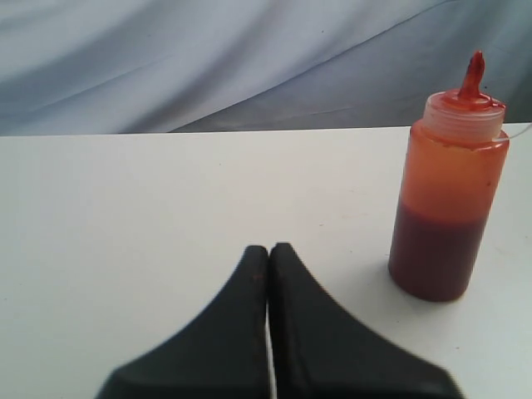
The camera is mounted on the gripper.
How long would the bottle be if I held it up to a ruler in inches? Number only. 8.1
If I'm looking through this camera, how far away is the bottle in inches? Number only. 12.1
